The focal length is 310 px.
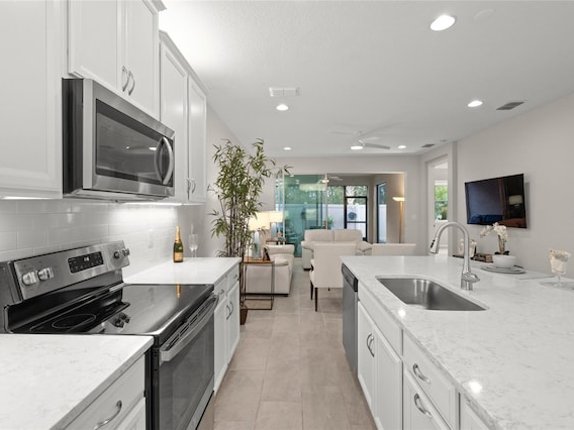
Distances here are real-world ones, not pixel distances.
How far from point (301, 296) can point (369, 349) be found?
3062mm

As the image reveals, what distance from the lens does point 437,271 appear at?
2162mm

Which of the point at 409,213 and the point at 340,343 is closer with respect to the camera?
the point at 340,343

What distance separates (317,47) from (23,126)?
2.15 m

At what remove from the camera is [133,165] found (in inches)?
54.6

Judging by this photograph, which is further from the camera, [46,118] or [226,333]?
[226,333]

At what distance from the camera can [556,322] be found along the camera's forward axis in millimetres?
1158

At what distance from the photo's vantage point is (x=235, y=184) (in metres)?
3.40

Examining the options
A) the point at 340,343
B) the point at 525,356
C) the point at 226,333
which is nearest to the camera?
the point at 525,356

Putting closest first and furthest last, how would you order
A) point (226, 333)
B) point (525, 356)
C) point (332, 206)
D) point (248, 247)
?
point (525, 356) < point (226, 333) < point (248, 247) < point (332, 206)

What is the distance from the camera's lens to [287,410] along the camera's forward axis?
210 centimetres

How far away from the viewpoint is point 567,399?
2.27 feet

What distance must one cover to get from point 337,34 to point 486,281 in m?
1.97

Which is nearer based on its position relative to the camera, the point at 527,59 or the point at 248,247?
the point at 527,59

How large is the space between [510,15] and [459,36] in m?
0.32

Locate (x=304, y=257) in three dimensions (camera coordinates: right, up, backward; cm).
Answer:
(40, -97, -690)

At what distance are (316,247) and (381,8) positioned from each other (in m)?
2.98

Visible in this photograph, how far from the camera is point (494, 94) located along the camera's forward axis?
354cm

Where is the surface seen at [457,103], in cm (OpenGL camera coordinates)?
(214, 140, -385)

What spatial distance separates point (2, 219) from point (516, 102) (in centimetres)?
500

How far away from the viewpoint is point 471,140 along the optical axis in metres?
5.55

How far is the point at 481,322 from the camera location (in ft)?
3.81

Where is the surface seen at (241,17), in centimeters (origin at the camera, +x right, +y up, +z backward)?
(-31, 133, -206)
